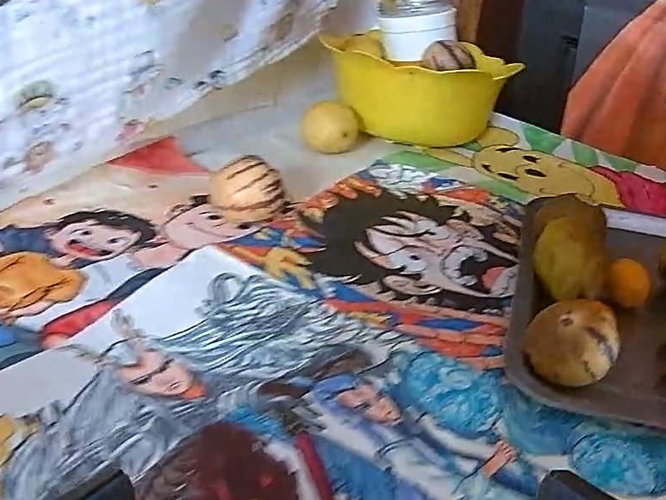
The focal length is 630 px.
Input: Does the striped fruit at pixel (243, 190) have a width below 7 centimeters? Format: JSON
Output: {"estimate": true}
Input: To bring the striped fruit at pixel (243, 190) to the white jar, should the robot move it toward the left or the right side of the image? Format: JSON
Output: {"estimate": "right"}
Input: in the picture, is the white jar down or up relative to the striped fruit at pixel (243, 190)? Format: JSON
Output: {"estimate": "up"}
